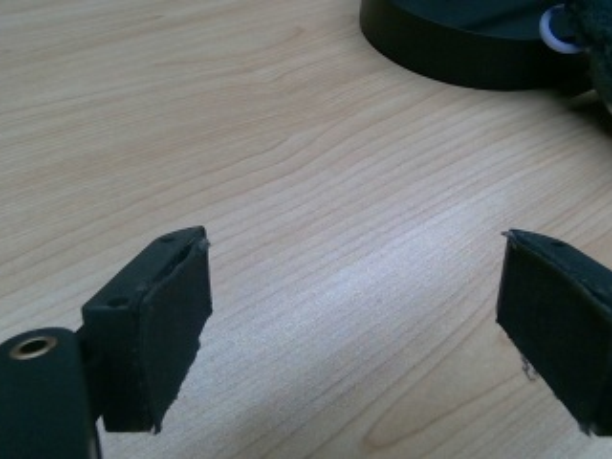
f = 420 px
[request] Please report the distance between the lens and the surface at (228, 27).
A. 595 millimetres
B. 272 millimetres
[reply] B. 272 millimetres
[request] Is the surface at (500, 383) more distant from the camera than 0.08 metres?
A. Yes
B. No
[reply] A. Yes
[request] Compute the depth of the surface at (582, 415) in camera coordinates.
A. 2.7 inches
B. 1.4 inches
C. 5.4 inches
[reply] A. 2.7 inches
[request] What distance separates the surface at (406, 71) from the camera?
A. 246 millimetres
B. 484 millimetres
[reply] A. 246 millimetres
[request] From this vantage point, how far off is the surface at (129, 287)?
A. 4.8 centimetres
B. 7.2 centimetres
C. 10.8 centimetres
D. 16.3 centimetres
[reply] B. 7.2 centimetres
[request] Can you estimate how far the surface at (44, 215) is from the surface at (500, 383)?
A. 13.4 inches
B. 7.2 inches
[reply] B. 7.2 inches
